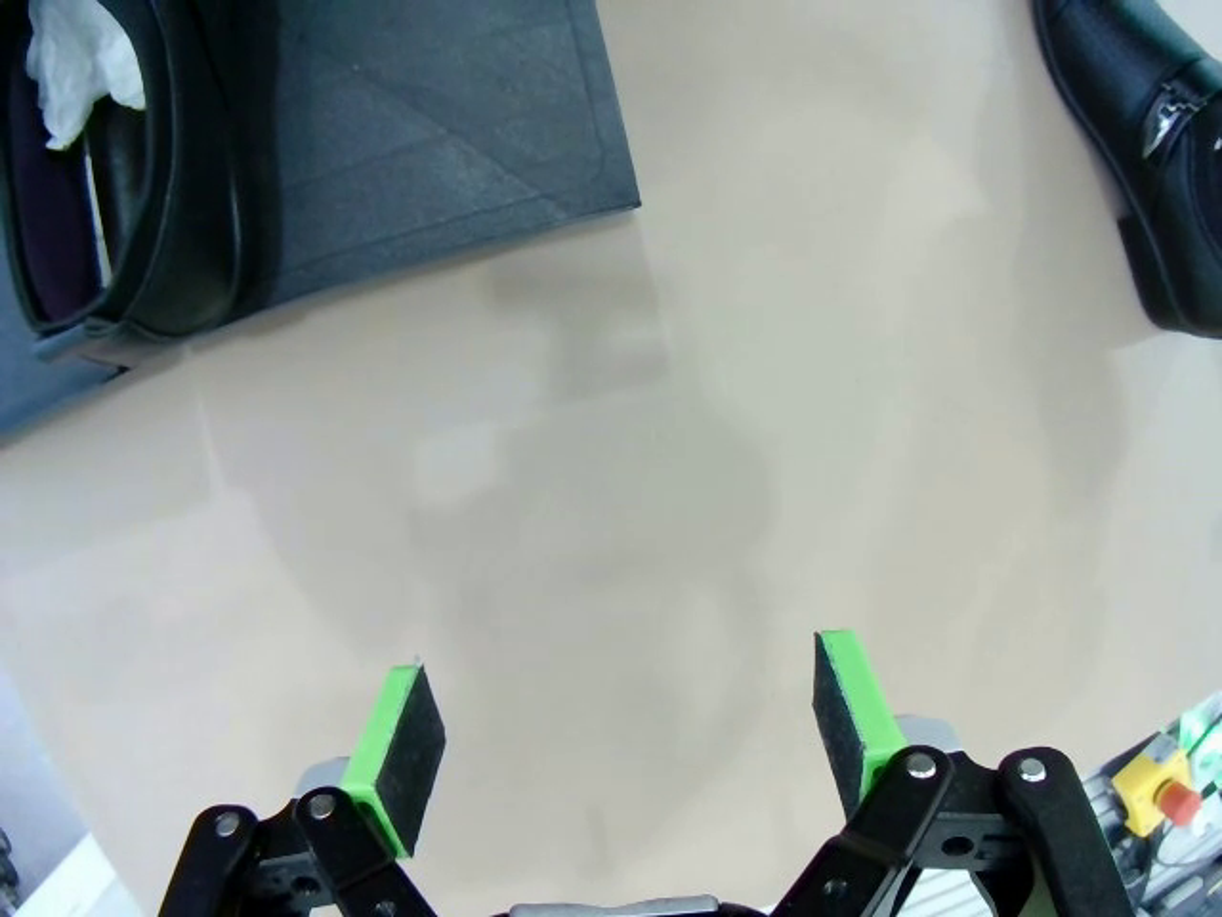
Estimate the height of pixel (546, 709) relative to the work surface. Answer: 0.0 centimeters.
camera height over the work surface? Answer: 30.4 centimeters.
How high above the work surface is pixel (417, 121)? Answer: 7.2 centimeters.
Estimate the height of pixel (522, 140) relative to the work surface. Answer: 6.8 centimeters.
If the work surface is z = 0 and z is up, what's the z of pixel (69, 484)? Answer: 0.0 centimeters.
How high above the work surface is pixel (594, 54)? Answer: 7.4 centimeters.
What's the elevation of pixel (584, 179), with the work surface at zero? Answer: 6.4 centimeters.
